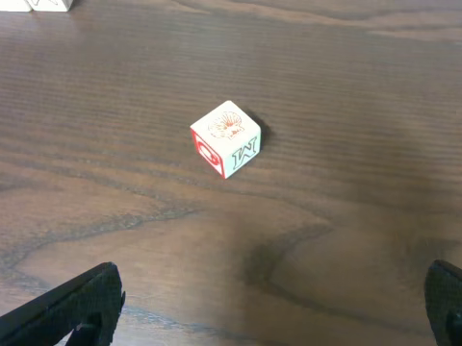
Q1. Does the hand's line of travel pass the cube at (225, 131) at a distance of 1 cm or less? Answer yes or no.
A1. No

Q2. tcp to the cube at (225, 131) along the approach axis, how far
No need to be exact. Answer in a sentence.
A2. The forward distance from the fingertips along the gripper's pointing direction to the cube at (225, 131) is 10 cm.

